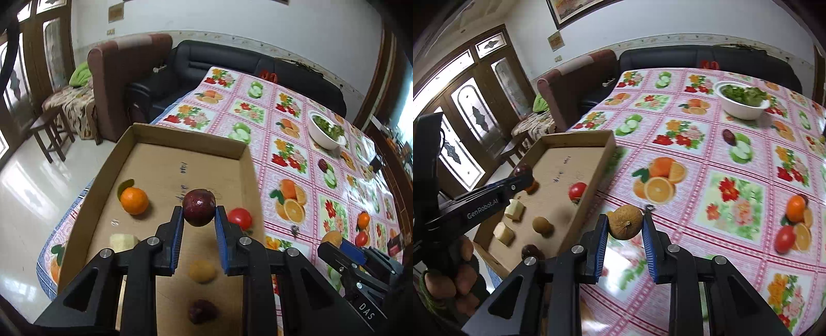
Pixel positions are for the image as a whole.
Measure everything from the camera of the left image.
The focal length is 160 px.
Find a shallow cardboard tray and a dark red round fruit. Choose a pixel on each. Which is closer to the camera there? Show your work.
Shallow cardboard tray: pixel (186, 136), depth ≈ 25.9 cm
Dark red round fruit: pixel (199, 208), depth ≈ 11.1 cm
Comparison: 11.1 < 25.9
Answer: dark red round fruit
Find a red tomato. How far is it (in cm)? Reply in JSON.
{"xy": [240, 218], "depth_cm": 17.6}
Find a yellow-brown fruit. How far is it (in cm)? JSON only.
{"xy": [202, 271], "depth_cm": 13.4}
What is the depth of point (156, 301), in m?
0.122
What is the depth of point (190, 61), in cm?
128.1
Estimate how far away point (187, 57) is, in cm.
126.3
